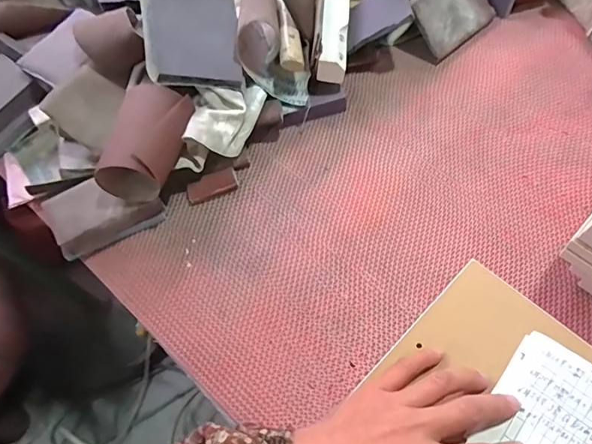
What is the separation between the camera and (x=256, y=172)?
57.7cm

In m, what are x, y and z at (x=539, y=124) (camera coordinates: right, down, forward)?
(0.320, -0.128, 0.557)

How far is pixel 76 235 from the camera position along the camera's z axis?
0.510 m

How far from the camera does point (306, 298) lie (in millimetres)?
492

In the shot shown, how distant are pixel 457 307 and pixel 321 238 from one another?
21.2 centimetres

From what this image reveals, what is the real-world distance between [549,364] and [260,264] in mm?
321

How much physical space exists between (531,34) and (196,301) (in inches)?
23.48

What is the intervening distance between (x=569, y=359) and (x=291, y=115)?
0.421 meters

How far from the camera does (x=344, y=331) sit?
1.518 feet

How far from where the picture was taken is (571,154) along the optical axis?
1.724 ft

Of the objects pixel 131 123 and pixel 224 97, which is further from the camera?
pixel 224 97

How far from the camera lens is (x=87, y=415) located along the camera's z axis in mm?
1100

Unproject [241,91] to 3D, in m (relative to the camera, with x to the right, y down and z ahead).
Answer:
(-0.064, -0.160, 0.574)

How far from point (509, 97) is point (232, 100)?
0.367m

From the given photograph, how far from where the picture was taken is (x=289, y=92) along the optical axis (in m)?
0.593

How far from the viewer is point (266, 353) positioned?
46.3cm

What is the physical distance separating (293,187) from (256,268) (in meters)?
0.119

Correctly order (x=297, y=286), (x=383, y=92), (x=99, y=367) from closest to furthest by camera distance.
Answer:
(x=297, y=286)
(x=383, y=92)
(x=99, y=367)

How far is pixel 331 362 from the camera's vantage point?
1.465 feet

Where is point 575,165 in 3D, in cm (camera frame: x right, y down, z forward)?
(34.7, -7.0, 51.7)

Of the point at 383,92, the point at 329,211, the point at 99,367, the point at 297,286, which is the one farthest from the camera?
the point at 99,367

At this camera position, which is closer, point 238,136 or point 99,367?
point 238,136

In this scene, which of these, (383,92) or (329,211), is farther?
(383,92)
